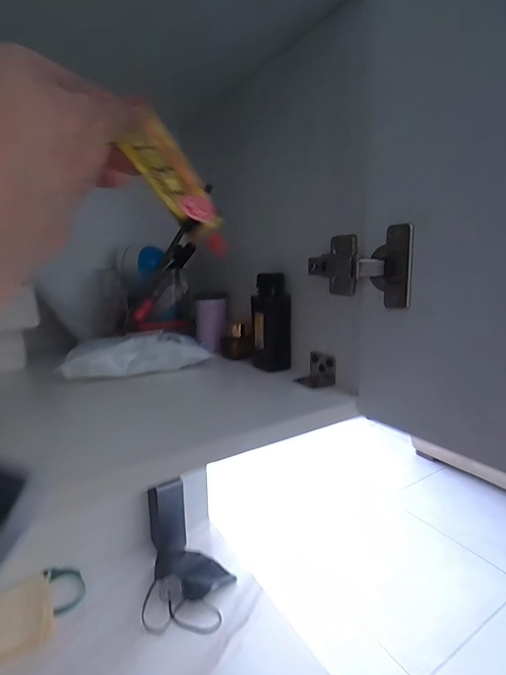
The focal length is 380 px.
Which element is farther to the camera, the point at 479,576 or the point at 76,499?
the point at 479,576

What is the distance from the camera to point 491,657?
1.33 meters

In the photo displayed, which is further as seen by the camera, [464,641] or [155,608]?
[464,641]

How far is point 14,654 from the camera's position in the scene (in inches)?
18.45

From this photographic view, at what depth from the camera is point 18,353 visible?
1.398ft

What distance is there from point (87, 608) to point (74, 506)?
0.14 m

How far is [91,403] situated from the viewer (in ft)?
1.97

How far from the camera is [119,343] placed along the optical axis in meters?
0.40

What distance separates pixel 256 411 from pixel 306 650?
30.6 centimetres

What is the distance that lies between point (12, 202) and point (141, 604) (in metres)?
0.58

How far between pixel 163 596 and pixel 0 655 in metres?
0.20

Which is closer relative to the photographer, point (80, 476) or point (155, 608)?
point (155, 608)

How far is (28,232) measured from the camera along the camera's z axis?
0.15 meters

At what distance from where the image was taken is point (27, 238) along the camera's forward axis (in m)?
0.15

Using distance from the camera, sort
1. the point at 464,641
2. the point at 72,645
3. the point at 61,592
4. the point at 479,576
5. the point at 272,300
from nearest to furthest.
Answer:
1. the point at 272,300
2. the point at 72,645
3. the point at 61,592
4. the point at 464,641
5. the point at 479,576

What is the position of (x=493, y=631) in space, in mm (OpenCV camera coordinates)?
(866, 1059, 1356)

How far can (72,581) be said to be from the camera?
57.3 cm

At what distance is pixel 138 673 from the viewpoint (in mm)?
454

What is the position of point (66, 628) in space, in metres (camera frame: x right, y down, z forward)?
(-0.252, 0.393, 0.508)

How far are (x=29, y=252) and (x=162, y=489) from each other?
0.55 metres

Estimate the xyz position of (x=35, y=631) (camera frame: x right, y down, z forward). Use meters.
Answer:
(-0.287, 0.387, 0.494)

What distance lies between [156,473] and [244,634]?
264 mm

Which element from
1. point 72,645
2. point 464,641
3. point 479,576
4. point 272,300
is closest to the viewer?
point 272,300
